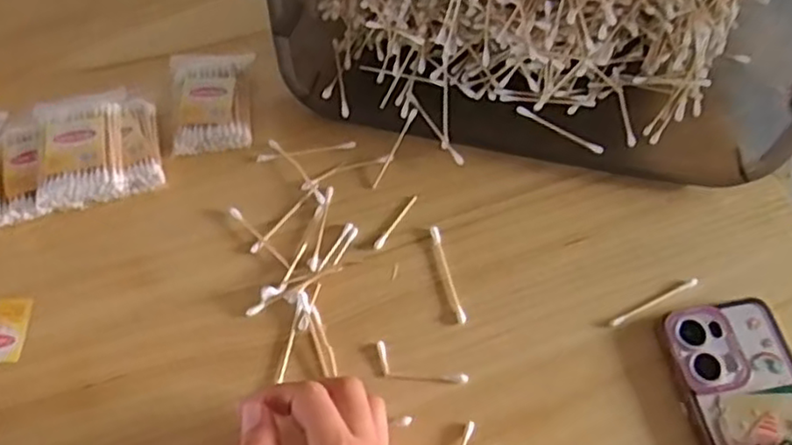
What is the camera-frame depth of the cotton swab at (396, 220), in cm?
47.9
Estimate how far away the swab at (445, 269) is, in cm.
45.9
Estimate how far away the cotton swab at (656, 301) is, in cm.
45.4
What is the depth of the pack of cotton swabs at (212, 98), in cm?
52.1
